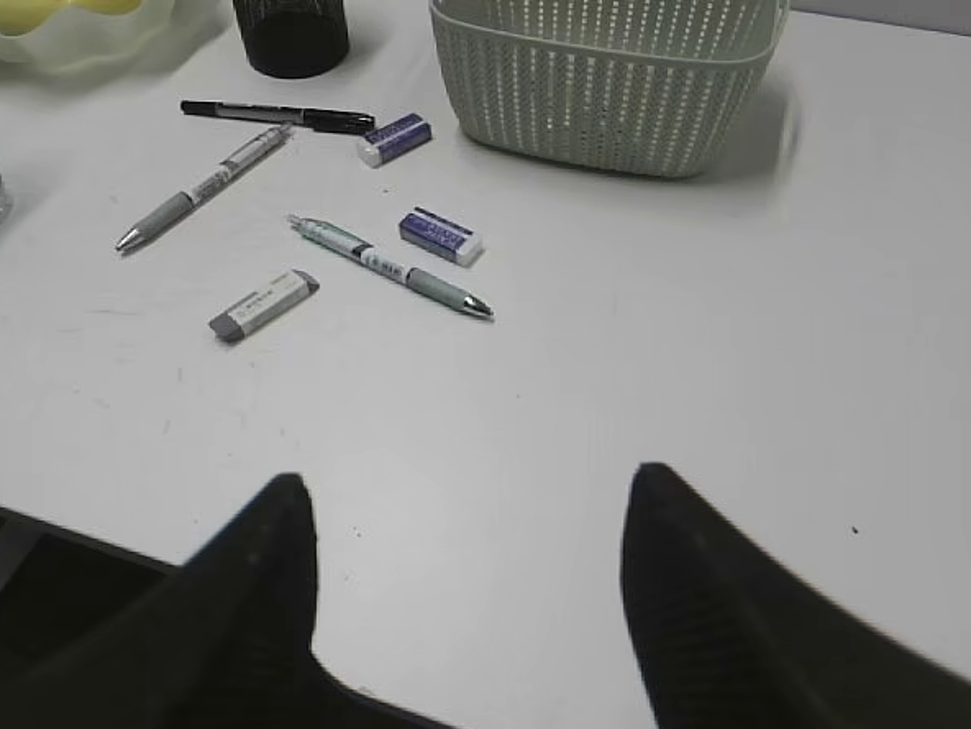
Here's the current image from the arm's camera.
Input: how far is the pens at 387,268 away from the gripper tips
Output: 14.0 in
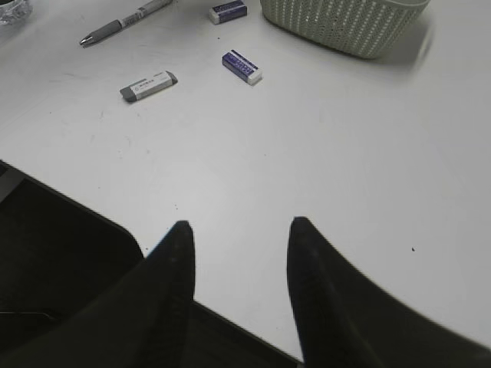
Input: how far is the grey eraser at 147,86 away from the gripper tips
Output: 13.1 in
